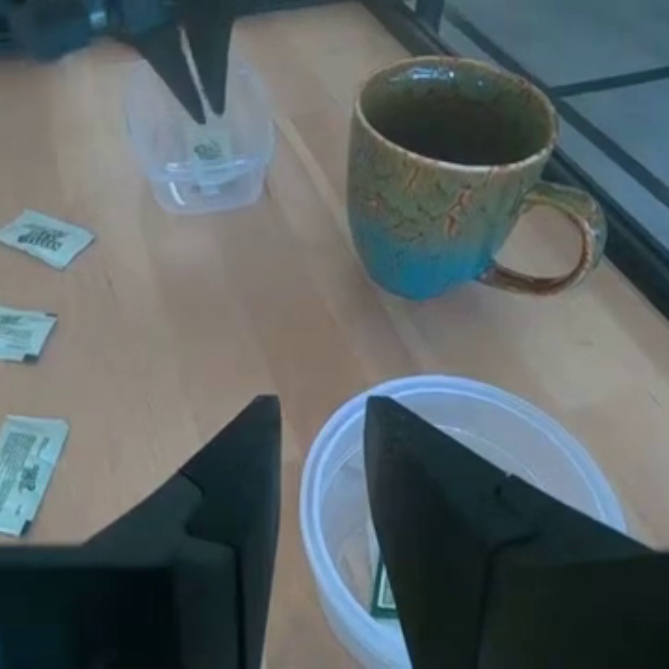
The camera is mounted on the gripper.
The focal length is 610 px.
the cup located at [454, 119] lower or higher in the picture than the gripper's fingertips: higher
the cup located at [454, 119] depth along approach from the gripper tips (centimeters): 26.6
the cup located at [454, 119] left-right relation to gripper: right
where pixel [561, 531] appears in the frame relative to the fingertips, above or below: below
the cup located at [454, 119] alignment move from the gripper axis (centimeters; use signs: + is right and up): [9.8, 4.9]
